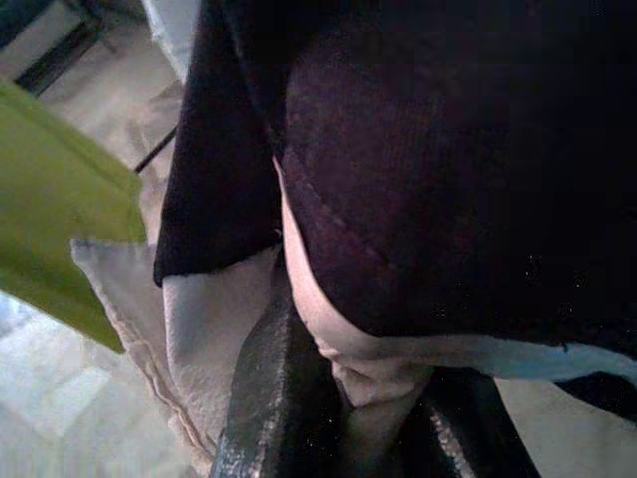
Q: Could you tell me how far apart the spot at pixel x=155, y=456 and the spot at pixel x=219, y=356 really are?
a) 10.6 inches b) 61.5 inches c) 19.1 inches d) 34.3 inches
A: d)
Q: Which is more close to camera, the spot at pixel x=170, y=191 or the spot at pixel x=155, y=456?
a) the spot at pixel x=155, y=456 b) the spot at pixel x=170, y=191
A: b)
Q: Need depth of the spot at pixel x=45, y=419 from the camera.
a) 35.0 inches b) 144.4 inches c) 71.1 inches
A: a)
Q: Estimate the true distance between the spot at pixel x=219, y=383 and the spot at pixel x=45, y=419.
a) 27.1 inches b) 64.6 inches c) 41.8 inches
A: c)
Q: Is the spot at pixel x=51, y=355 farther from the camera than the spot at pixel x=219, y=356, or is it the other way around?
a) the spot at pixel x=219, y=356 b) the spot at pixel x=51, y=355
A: b)
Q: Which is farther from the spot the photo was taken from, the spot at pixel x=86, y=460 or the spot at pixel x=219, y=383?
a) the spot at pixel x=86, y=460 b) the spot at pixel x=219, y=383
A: a)
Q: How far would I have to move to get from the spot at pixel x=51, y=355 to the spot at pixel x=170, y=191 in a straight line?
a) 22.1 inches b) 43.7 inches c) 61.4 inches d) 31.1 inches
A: b)
